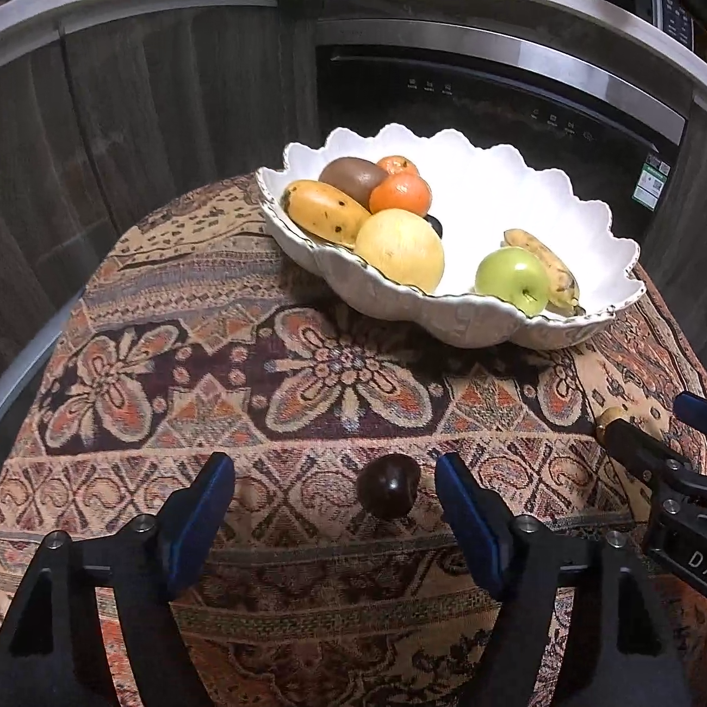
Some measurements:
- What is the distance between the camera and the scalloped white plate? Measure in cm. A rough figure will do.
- I'd estimate 27 cm.
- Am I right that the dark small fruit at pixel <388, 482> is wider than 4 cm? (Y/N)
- N
